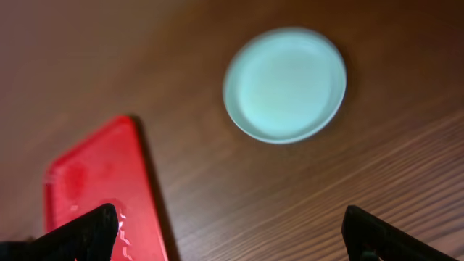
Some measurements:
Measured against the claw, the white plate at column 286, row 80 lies right.
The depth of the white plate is 38 cm.
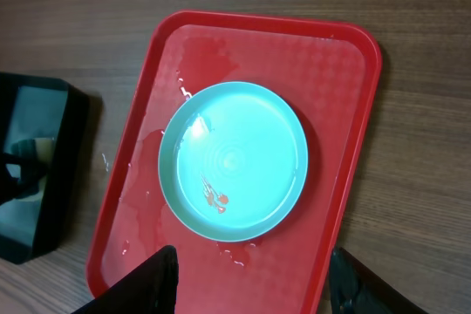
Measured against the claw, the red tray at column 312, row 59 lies right.
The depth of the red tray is 33 cm.
